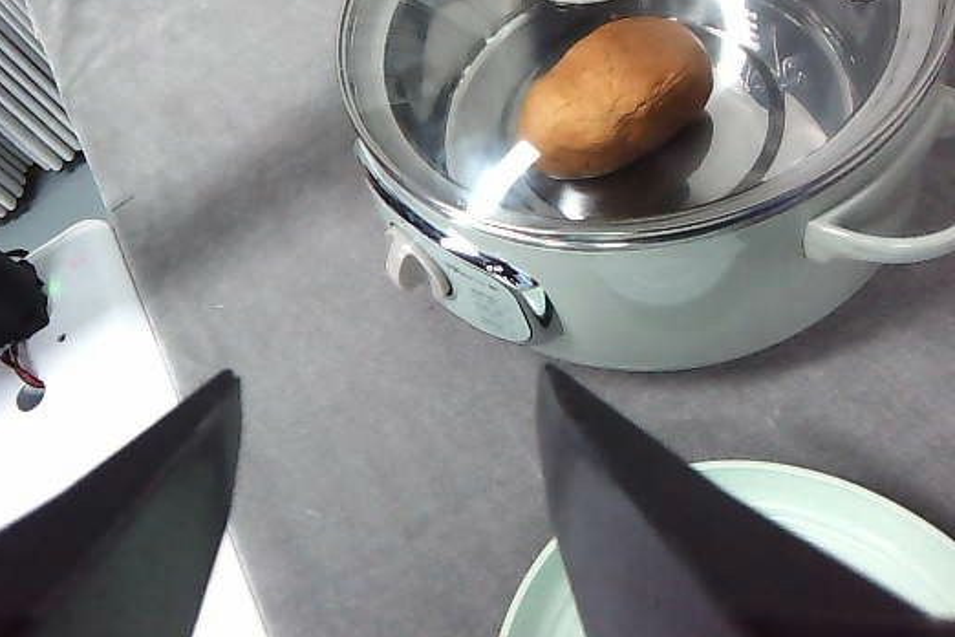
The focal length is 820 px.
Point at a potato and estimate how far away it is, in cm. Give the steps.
Pixel: (632, 81)
Endpoints: (532, 142), (701, 46)
Size in pixels = sqrt((701 - 532)^2 + (142 - 46)^2) = 194 px
Physical size ≈ 8.4 cm
Distance from the camera = focal length * physical size / size in pixels = 820 * 8.4 / 194 = 35.5 cm
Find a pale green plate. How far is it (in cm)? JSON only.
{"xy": [871, 533], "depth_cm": 31.4}
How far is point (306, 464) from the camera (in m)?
0.42
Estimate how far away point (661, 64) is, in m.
0.36
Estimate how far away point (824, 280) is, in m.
0.32
